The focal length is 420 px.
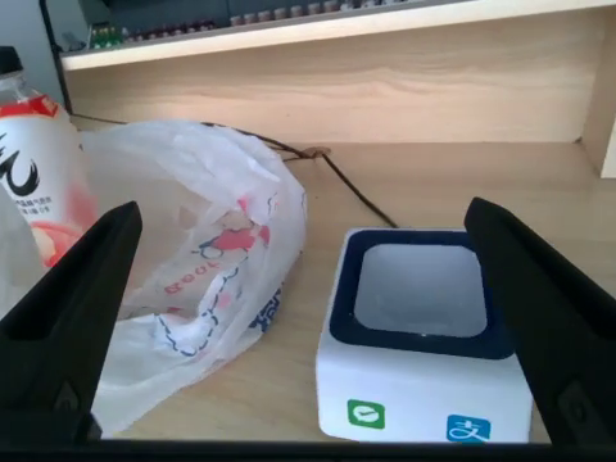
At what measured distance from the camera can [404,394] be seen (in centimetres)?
19.7

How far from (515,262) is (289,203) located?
28.9cm

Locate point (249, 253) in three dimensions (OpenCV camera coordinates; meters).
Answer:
(-0.043, 0.016, 0.301)

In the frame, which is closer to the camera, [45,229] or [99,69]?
[45,229]

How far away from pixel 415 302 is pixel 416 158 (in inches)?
14.61

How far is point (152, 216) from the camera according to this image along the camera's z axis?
47.2cm

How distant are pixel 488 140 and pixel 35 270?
53.5 cm

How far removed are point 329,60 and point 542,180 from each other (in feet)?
0.968

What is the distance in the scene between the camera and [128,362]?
0.257 meters

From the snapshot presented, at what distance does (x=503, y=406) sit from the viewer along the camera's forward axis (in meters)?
0.186

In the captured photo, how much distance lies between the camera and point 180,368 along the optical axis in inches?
9.93

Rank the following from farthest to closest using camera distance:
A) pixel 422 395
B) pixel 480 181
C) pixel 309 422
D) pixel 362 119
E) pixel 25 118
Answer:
pixel 362 119, pixel 480 181, pixel 25 118, pixel 309 422, pixel 422 395

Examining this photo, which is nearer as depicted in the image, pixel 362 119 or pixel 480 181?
pixel 480 181

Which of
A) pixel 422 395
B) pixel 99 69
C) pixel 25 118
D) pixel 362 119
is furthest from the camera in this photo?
pixel 99 69

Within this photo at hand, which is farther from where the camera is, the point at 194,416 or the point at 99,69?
the point at 99,69

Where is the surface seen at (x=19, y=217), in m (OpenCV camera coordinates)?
(-0.251, -0.012, 0.345)

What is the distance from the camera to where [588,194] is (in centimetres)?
44.0

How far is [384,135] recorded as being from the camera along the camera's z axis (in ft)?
1.939

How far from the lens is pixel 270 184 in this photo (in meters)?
0.391

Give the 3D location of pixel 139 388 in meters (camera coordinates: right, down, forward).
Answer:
(-0.100, 0.093, 0.240)

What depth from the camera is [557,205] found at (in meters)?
0.428

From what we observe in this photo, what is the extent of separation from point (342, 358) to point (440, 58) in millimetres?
438

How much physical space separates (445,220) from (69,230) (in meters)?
0.345
